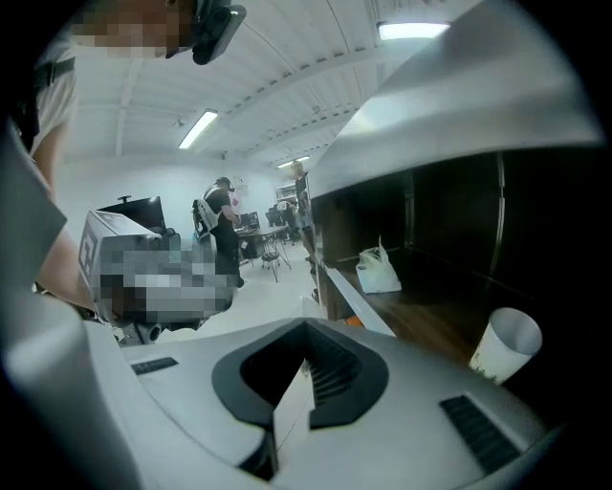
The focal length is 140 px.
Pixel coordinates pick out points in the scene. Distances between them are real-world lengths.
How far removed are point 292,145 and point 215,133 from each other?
1.950 meters

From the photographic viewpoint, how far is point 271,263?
8.366 feet

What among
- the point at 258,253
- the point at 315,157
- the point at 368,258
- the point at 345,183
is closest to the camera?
the point at 345,183

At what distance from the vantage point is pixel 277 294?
1.712 meters

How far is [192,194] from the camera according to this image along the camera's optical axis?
8.751ft

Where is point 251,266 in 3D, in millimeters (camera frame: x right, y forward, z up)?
(-1045, 2713, -428)

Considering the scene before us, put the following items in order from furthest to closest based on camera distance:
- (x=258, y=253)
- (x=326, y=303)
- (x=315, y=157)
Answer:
1. (x=315, y=157)
2. (x=258, y=253)
3. (x=326, y=303)

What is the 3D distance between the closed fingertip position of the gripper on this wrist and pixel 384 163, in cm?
14.5

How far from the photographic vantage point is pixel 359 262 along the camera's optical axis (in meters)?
0.467

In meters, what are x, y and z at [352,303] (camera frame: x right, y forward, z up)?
(0.104, 0.296, -0.130)

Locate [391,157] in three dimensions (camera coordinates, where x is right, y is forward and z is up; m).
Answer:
(0.070, 0.096, 0.070)

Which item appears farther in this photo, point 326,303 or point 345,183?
point 326,303

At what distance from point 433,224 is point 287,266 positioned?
228.0 cm

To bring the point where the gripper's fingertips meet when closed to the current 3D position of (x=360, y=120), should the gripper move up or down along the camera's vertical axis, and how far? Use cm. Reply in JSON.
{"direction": "up", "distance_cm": 17.9}

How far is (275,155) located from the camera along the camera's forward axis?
3.861 meters

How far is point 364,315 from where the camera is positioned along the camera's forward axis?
9.88 inches

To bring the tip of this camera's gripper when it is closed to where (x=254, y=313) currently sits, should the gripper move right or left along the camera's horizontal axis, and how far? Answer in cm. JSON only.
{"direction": "left", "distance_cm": 53.0}

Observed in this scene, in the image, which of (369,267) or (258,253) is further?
(258,253)

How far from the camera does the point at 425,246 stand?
0.459 metres

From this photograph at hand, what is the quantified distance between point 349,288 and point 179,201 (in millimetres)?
3638

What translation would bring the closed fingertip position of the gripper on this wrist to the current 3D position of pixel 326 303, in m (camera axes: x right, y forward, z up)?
(0.092, 0.442, -0.183)

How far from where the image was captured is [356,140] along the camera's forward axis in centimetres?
13.3

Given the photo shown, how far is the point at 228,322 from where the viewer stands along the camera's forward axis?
50.02 inches

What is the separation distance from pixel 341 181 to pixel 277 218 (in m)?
3.682

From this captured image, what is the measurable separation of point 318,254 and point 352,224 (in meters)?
0.161

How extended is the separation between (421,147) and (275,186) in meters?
4.804

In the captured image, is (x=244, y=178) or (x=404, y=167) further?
(x=244, y=178)
